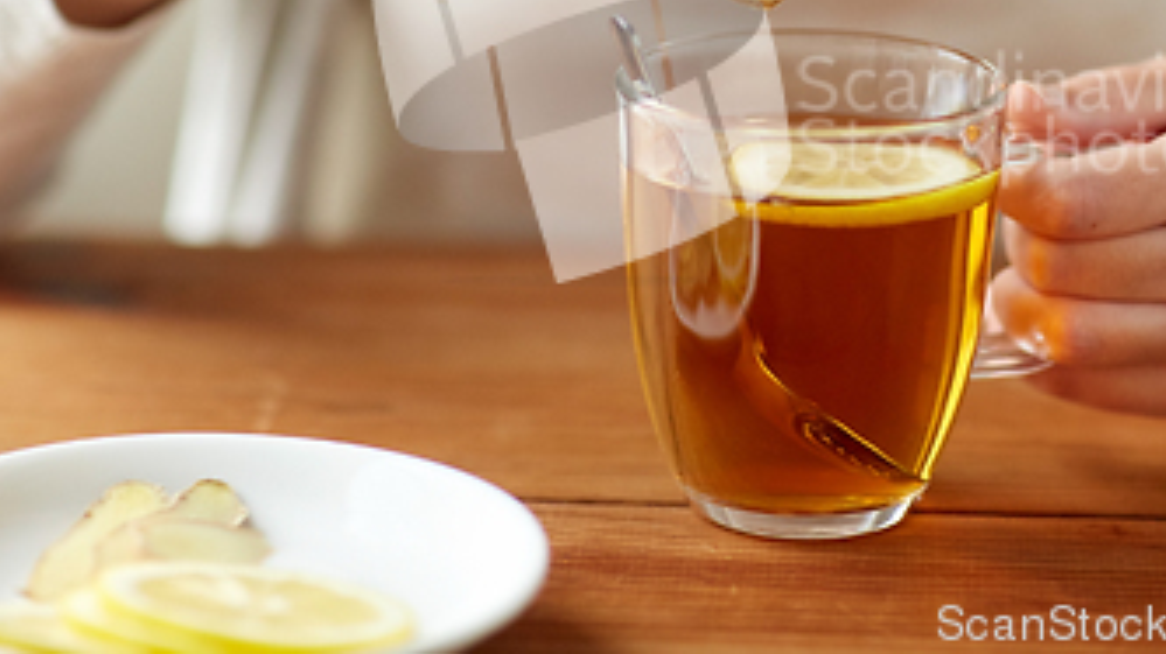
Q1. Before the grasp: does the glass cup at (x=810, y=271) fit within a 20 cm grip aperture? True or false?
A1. true

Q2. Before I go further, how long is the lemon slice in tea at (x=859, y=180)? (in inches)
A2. 2.3 in

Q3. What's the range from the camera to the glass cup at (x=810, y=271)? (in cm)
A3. 52.4 cm

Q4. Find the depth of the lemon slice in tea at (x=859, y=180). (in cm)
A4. 52.5 cm

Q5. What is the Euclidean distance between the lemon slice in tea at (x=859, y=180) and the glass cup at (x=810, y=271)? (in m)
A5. 0.023 m

